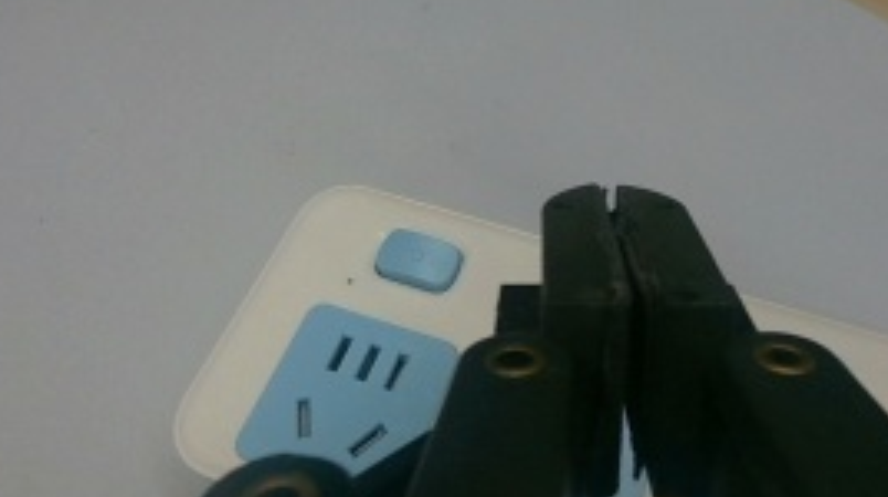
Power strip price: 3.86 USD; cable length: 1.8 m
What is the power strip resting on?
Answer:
The power strip is lying on a plain grey surface.
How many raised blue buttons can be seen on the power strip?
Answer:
One
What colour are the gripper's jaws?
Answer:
Black
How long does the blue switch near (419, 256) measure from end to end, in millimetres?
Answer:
18
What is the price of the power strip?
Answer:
3.86 USD
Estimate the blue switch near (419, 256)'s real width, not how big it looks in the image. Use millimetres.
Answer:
12
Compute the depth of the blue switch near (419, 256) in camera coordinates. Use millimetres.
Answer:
158
